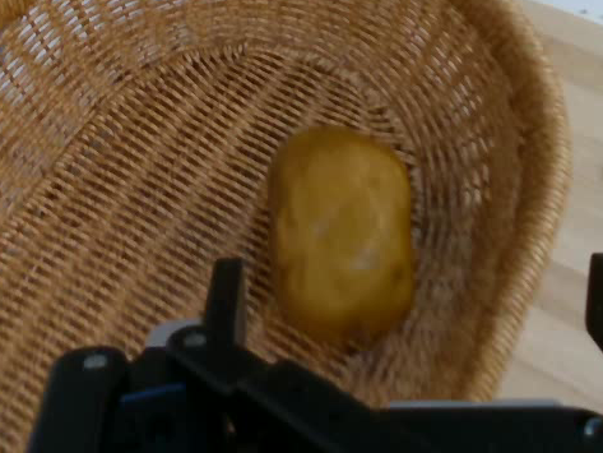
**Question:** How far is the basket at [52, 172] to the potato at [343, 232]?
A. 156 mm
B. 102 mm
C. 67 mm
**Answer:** A.

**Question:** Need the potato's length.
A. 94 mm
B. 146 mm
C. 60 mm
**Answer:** A.

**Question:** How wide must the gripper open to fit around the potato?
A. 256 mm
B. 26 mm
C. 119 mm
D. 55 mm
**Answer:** D.

